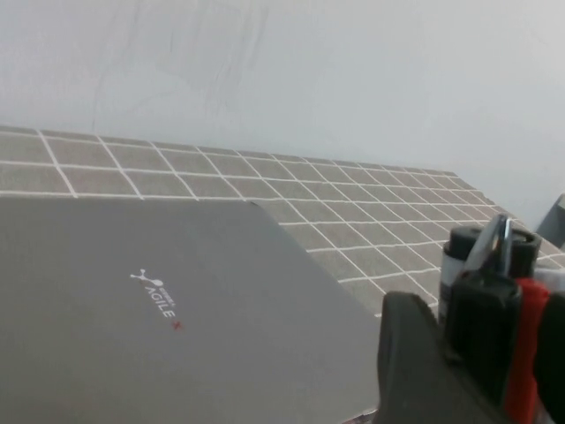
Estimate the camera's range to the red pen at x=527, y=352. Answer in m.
0.112 m
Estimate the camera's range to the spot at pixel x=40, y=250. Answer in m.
0.291 m
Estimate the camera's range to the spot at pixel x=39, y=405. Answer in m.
0.207 m
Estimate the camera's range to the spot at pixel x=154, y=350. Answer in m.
0.255 m
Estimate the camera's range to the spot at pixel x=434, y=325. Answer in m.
0.096 m
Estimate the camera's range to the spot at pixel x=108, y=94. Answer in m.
0.447 m
